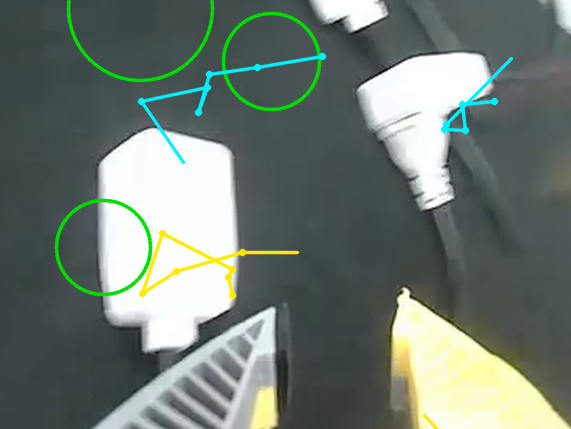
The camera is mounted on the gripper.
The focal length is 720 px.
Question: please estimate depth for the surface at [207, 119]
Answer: Approximately 236 millimetres

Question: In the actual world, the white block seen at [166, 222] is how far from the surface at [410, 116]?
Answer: Approximately 130 millimetres

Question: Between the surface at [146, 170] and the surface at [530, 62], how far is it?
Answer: Approximately 295 millimetres

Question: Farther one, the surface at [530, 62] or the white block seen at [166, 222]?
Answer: The surface at [530, 62]

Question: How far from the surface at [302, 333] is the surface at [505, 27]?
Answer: Approximately 257 millimetres

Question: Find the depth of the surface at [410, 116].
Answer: Approximately 282 millimetres

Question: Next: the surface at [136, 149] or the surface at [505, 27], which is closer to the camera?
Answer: The surface at [136, 149]

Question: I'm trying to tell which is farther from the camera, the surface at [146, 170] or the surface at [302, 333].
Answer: The surface at [302, 333]

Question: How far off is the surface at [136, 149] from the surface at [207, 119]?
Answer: Approximately 50 millimetres

